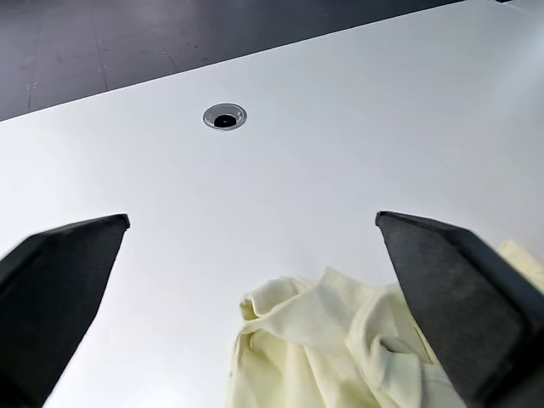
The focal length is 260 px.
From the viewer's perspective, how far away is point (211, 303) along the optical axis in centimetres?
23.1

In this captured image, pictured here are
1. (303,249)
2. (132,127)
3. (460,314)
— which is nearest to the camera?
(460,314)

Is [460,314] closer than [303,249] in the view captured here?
Yes

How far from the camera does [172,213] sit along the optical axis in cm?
28.6

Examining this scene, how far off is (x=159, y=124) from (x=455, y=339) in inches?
15.80

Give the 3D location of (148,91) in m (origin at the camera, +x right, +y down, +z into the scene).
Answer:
(-0.194, -0.196, 0.403)

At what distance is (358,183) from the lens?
30.7cm

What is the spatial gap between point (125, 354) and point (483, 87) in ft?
1.929

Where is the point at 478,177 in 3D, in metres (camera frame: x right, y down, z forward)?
(0.244, -0.047, 0.305)

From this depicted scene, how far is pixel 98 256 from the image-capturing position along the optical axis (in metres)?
0.085

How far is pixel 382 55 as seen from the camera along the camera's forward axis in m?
0.455

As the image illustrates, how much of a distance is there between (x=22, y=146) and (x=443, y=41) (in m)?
0.712

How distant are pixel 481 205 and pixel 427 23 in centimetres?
45.4

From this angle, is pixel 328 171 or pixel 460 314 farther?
pixel 328 171

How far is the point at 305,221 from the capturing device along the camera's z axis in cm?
27.9

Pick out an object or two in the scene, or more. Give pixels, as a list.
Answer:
- T-shirt (340, 341)

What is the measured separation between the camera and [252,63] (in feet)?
1.452

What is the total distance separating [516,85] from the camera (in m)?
0.408
